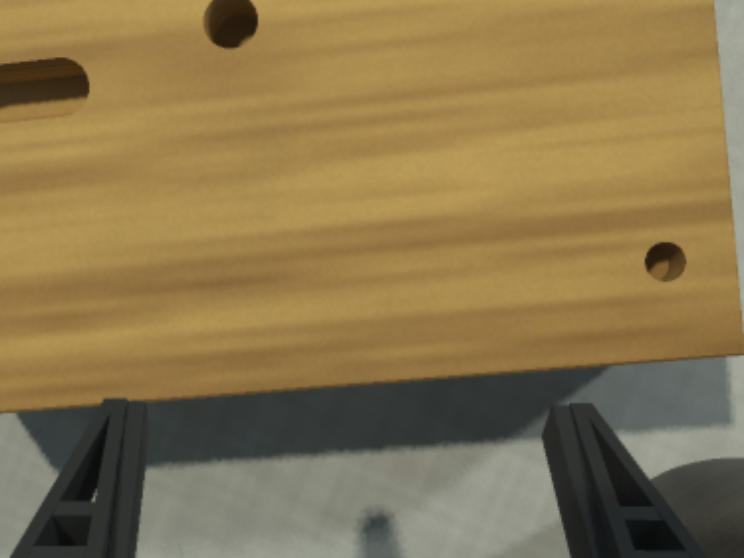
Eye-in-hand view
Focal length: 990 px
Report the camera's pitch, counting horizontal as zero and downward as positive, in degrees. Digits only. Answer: 89
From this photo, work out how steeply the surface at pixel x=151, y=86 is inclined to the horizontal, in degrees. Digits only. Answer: 0
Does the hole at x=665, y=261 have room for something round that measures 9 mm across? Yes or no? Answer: No
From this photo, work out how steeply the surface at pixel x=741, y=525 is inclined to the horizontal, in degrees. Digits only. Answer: 90
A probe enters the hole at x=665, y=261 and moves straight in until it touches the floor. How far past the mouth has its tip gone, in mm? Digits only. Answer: 9
